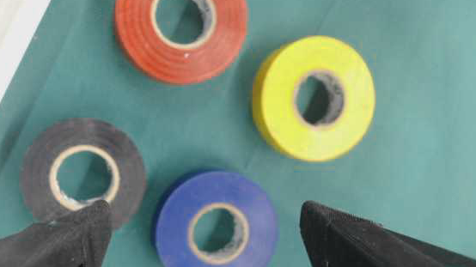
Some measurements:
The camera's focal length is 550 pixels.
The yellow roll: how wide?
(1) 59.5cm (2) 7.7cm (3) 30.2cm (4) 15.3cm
2
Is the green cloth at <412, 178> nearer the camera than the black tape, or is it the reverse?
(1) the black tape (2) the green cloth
1
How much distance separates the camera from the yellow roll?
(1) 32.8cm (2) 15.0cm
1
